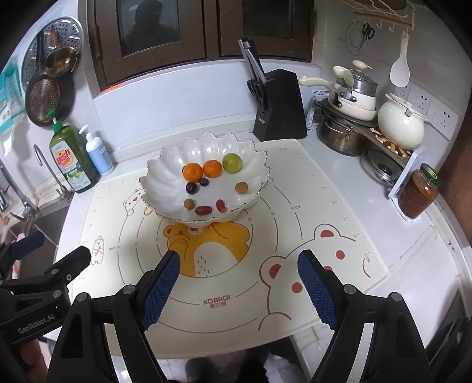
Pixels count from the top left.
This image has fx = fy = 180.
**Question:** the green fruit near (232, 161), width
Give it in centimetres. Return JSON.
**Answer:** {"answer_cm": 4.8}

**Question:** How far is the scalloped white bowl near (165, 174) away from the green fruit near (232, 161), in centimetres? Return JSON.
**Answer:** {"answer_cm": 17.1}

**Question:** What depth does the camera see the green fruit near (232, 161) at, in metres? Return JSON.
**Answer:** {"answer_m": 0.416}

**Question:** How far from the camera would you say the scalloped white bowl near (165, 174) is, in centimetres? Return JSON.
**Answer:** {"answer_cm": 42.7}

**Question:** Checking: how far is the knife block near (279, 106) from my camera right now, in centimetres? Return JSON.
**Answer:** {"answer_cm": 45.3}

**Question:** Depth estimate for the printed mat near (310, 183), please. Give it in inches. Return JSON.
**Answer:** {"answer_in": 17.0}

